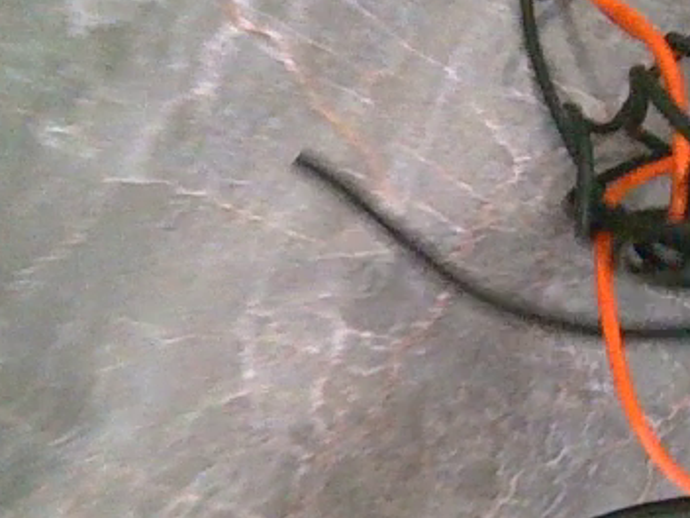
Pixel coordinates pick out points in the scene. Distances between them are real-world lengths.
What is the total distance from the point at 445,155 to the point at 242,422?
0.169ft

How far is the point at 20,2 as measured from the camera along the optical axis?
0.126 meters

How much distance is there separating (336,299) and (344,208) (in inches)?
0.54

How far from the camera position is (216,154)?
0.121 metres

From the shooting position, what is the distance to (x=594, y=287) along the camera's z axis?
0.373 ft

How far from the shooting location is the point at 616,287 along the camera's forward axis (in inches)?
4.46

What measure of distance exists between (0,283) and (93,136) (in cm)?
2.7

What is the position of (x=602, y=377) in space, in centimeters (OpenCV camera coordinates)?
(3.9, 1.8, 11.3)

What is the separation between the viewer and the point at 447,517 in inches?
4.52

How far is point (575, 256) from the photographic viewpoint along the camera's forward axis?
114 millimetres

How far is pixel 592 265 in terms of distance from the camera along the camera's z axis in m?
0.114

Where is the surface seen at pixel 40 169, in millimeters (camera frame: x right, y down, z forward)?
(-47, -13, 124)

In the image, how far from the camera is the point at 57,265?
0.406 ft

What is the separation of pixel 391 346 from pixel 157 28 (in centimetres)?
6.0

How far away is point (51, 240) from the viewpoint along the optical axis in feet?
0.406

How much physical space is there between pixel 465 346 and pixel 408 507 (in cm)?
2.6

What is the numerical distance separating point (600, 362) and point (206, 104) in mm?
71

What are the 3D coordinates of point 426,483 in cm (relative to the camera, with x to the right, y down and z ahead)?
(1.3, 3.5, 11.6)
